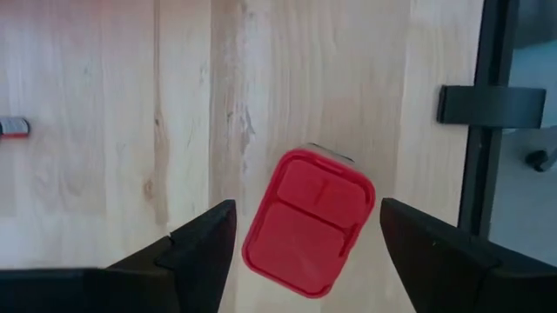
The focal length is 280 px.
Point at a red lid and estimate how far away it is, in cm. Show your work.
Pixel: (309, 221)
Endpoints: (264, 196), (355, 241)
Apparent span = sqrt((355 - 264)**2 + (241 - 196)**2) = 102 px
Real span ~ 4.6 cm
Depth = focal length * real span / apparent span = 280 * 4.6 / 102 = 12.6 cm
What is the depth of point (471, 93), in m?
0.174
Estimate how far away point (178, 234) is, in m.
0.075
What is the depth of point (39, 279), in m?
0.035
